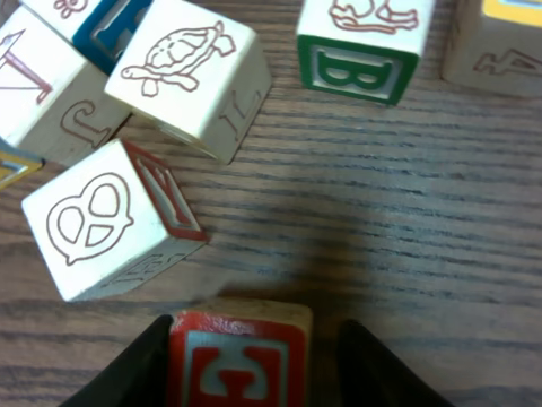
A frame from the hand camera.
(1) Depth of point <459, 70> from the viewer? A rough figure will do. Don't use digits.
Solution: Four inches
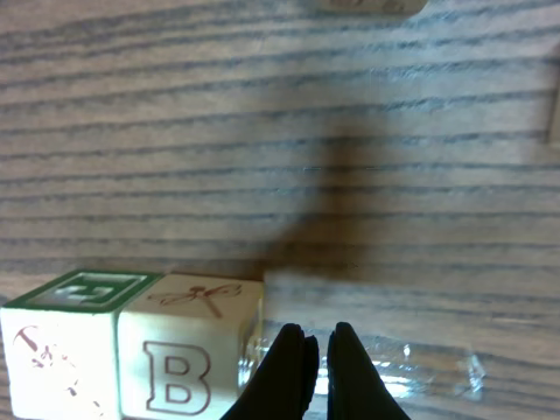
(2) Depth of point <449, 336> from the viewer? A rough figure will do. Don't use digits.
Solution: Four inches
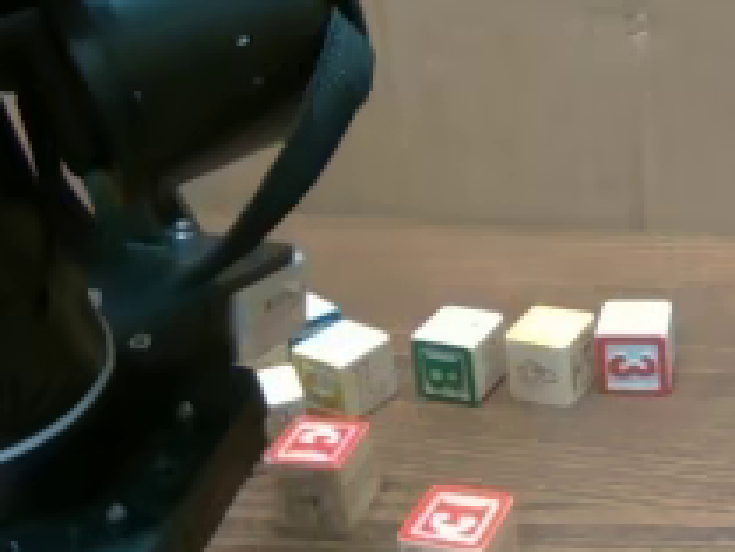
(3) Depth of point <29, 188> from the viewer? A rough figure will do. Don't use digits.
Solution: Ten inches
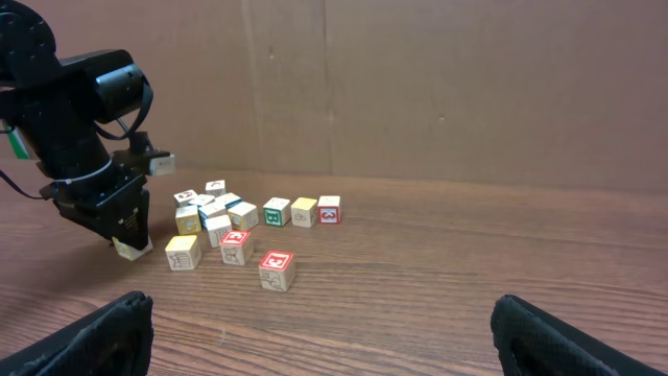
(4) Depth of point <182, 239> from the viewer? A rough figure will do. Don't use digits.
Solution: Sixteen inches
